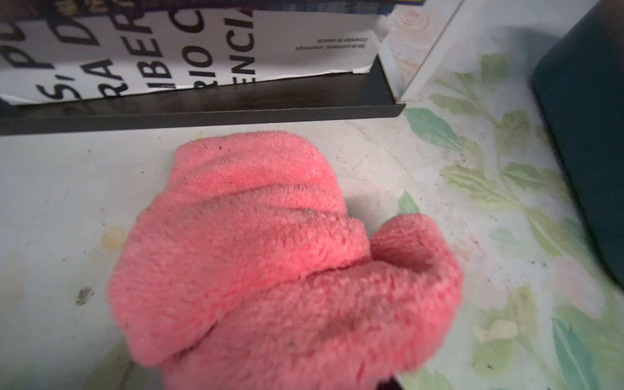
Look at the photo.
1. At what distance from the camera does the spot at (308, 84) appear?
~15.2 centimeters
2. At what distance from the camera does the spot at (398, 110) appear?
~16.3 centimeters
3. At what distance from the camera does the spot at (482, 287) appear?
~13.4 centimeters
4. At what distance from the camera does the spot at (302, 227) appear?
~8.0 centimeters
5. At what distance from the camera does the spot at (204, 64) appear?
~12.8 centimeters
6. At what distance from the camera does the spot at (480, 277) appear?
~13.6 centimeters
